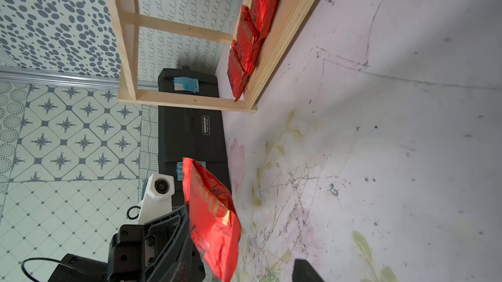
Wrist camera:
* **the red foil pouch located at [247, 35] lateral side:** right
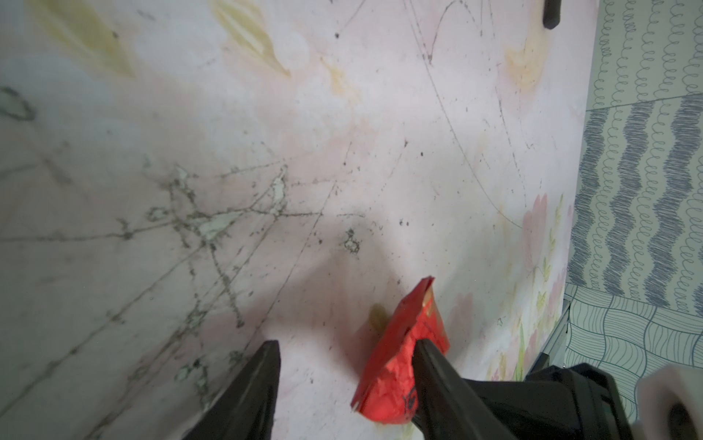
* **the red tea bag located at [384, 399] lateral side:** right
